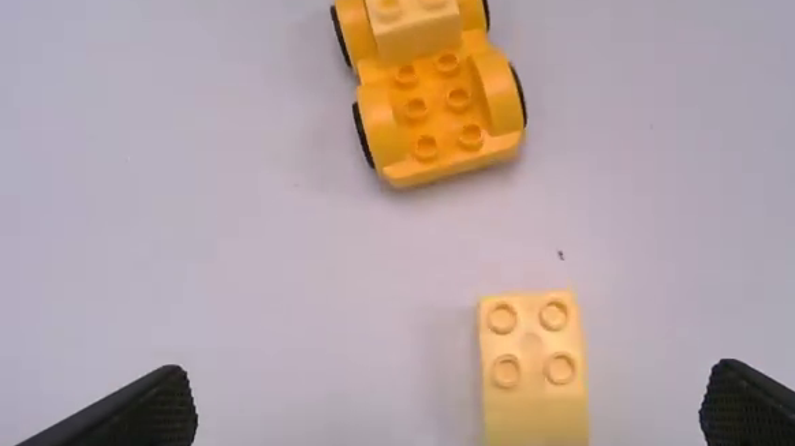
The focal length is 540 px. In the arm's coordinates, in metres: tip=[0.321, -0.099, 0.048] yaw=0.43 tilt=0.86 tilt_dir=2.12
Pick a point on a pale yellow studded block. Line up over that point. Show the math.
Pale yellow studded block: pixel (534, 368)
Where the gripper would land: (483, 403)
Error right in the image ≈ 0.016 m
Error up in the image ≈ 0.009 m
Image right, in the arm's axes = (cos(yaw), sin(yaw)) = (cos(0.43), sin(0.43)) = (0.909, 0.417)
Image up, in the arm's axes = (-sin(yaw), cos(yaw)) = (-0.417, 0.909)
Move = error right × image right + error up × image up = 0.016 × (0.909, 0.417) + 0.009 × (-0.417, 0.909) = (0.011, 0.015) m
Target = tip + move = (0.321, -0.099) + (0.011, 0.015) = (0.332, -0.084) m
Length of the move = √(0.011² + 0.015²) = 0.019 m
Lined up already (within 0.02 m)? 0.019 < 0.02, so yes
